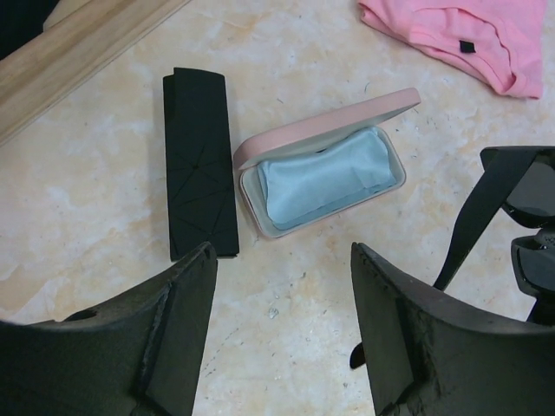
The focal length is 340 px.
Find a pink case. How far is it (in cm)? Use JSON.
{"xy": [313, 134], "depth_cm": 24.9}
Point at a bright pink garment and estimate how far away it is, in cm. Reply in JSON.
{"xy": [504, 28], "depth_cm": 41.6}
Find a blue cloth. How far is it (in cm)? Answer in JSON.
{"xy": [305, 186], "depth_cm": 32.3}
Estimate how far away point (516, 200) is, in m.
0.211
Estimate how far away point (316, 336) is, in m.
0.299
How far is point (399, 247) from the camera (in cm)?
33.7
